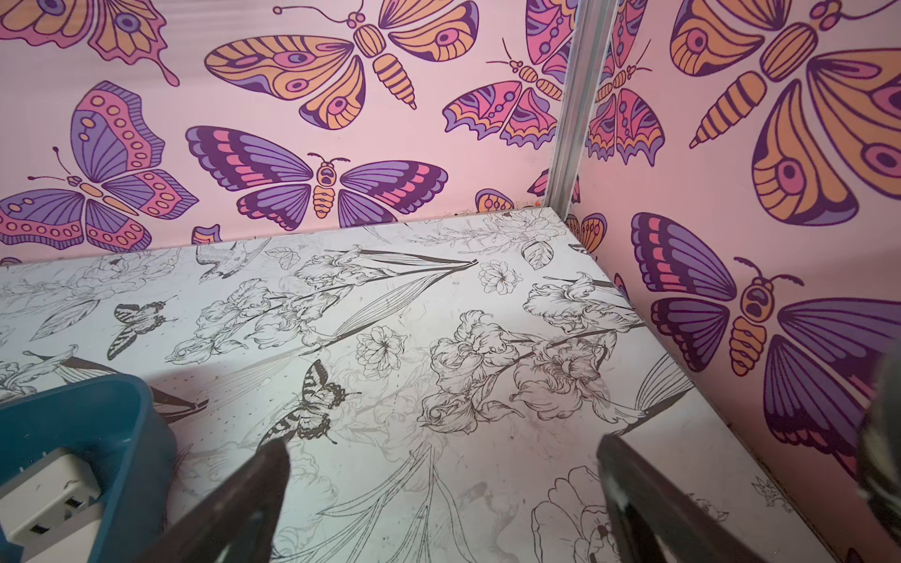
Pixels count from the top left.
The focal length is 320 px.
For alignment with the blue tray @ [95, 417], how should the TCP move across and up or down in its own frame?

left: 11.5 inches and down: 4.9 inches

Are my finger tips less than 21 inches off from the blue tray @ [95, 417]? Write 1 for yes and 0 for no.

1

